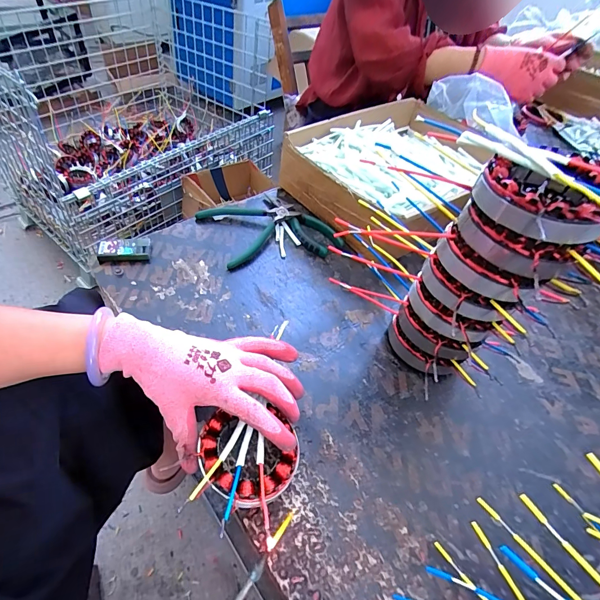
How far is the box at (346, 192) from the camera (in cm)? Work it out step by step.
Edge pixels: (279, 177), (474, 177)
Actual size ~ 31.6 cm
Apparent size = 474 - 279 = 195 px
Focal length ~ 360 px
Depth = focal length * actual size / apparent size = 360 * 31.6 / 195 = 58.3 cm
